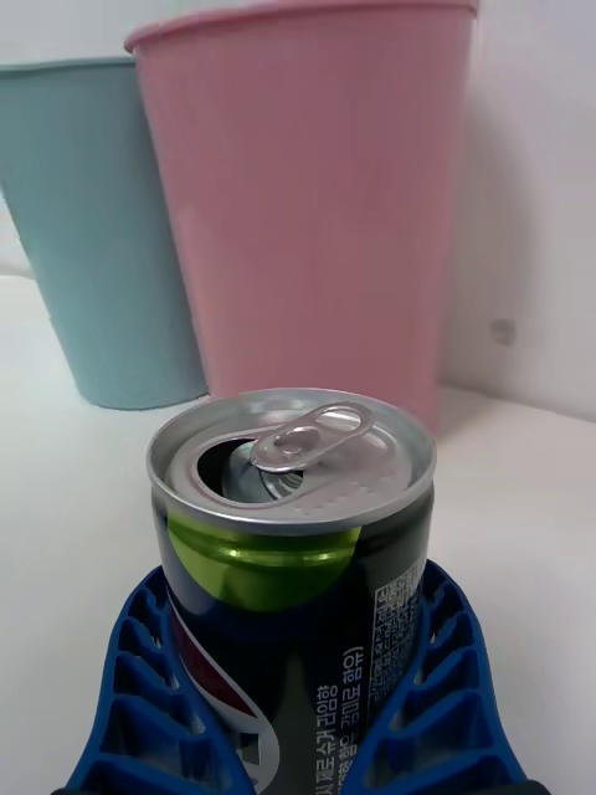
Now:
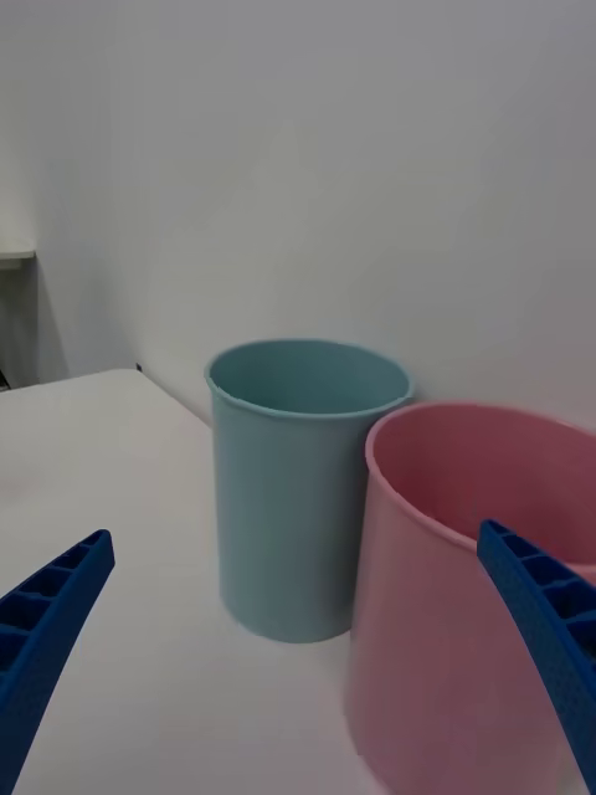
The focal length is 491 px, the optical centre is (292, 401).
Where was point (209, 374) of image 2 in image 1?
out of view
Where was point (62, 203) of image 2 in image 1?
out of view
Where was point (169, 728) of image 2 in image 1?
[16, 495]
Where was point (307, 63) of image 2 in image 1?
out of view
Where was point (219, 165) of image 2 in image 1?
out of view
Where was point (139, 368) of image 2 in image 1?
out of view
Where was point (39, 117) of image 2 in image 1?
out of view
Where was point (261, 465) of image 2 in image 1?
[39, 158]
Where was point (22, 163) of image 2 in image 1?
out of view
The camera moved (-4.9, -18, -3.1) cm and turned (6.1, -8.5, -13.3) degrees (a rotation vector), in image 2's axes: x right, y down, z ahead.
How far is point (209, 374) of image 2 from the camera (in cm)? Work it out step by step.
In image 1: out of view, so can't triangulate
Depth ~ 37.3 cm
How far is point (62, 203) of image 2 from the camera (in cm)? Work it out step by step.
In image 1: out of view, so can't triangulate
Depth ~ 109.5 cm
